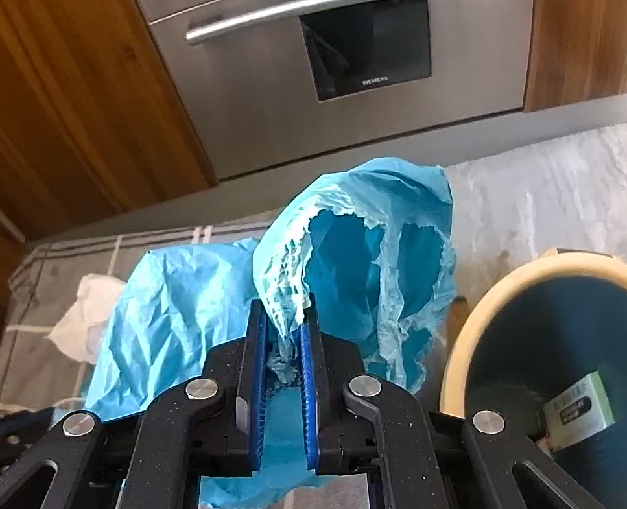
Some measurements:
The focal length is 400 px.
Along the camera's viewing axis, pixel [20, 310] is 438 mm out.
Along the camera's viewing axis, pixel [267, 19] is 433 mm out.
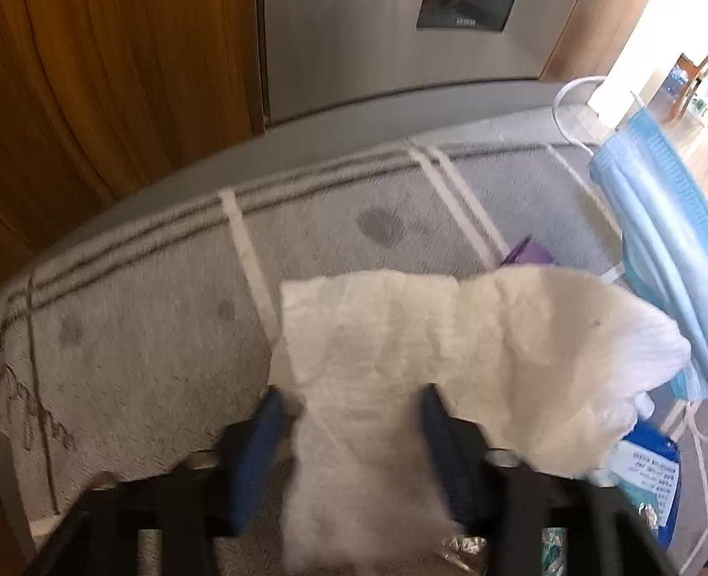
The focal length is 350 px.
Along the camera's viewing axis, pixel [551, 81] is 605 mm out.
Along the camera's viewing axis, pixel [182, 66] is 248 mm out.
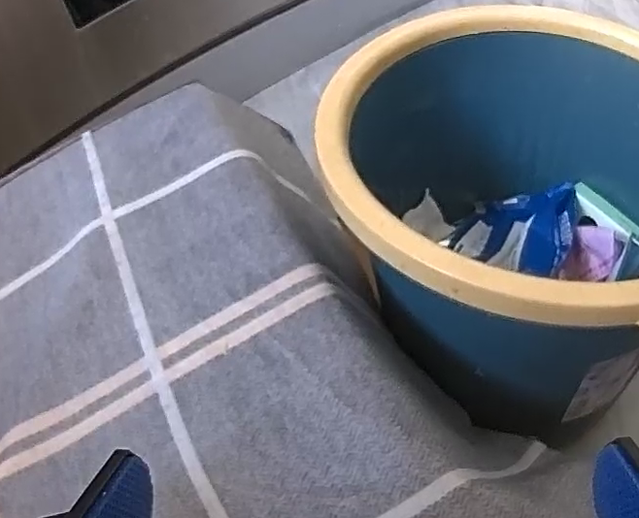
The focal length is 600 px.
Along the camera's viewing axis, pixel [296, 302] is 299 mm out.
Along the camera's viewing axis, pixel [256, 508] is 237 mm out.
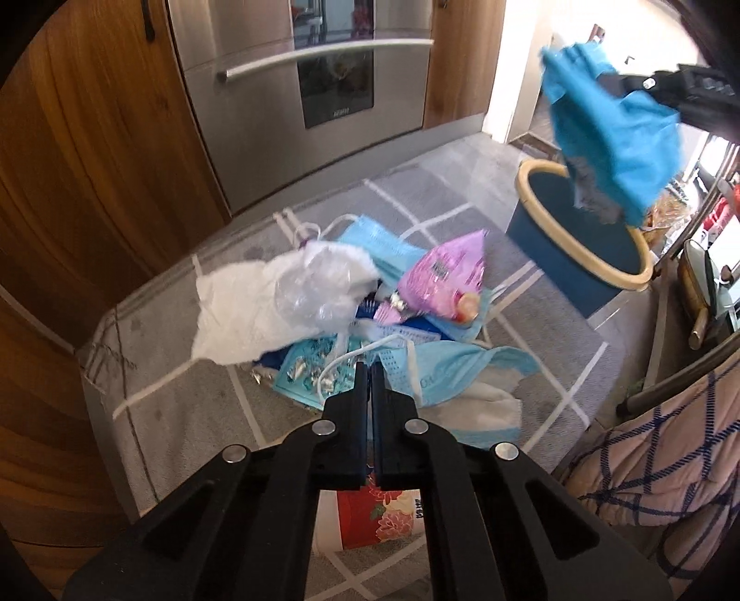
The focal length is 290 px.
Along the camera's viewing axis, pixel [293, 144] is 503 mm out.
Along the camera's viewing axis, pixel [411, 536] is 161 mm out.
